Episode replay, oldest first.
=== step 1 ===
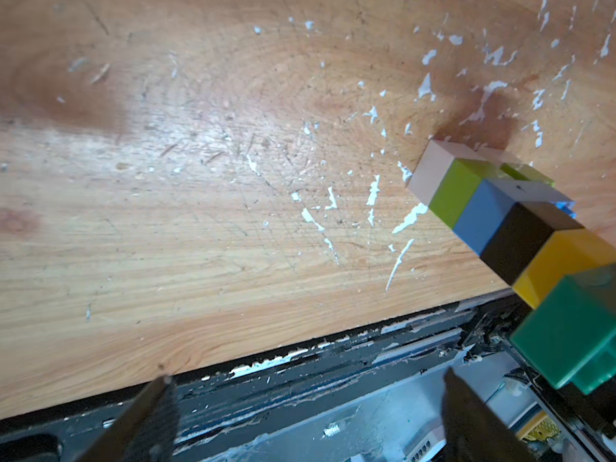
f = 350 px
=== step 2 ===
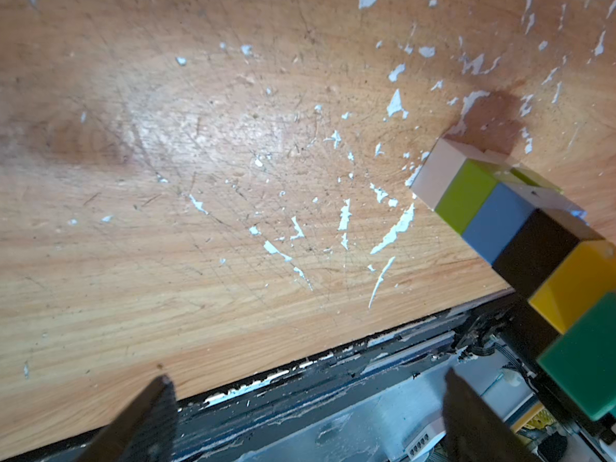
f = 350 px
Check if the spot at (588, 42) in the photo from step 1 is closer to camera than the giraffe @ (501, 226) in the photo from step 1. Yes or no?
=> No.
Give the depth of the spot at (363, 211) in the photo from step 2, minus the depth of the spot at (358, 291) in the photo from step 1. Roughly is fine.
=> -7 cm.
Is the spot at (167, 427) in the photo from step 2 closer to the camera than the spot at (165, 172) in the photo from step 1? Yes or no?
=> Yes.
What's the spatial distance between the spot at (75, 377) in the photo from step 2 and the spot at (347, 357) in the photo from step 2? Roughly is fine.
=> 21 cm.
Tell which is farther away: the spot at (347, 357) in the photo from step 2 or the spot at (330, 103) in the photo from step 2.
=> The spot at (347, 357) in the photo from step 2.
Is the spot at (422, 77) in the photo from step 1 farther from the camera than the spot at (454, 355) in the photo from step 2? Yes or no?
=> No.
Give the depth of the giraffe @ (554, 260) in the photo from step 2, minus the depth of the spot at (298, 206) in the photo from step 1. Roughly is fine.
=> -4 cm.
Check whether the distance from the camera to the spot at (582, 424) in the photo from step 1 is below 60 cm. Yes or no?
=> Yes.
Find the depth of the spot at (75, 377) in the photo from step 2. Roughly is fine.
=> 17 cm.
